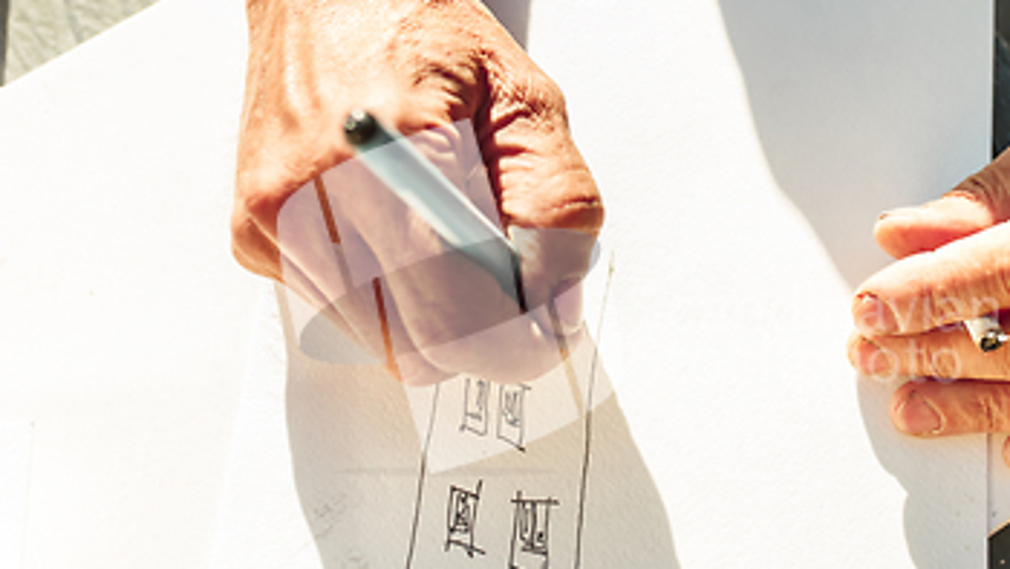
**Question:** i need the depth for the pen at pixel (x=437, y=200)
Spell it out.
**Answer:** three hundred seventy-five millimetres

